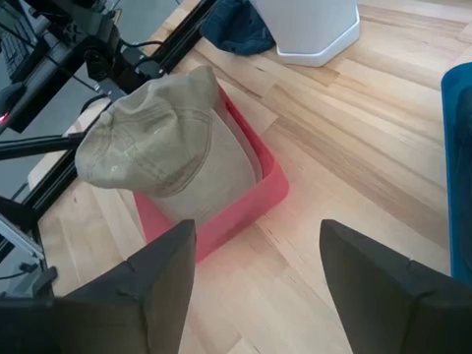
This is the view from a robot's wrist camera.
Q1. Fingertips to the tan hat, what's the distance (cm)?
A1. 26.9 cm from the fingertips.

